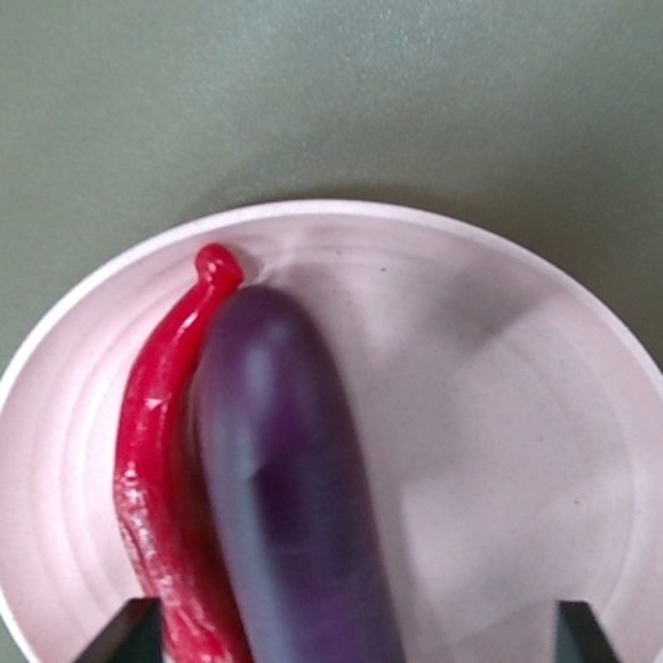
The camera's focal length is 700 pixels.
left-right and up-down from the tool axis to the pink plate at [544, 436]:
right 1.9 in, up 1.4 in
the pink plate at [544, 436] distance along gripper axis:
1.4 in
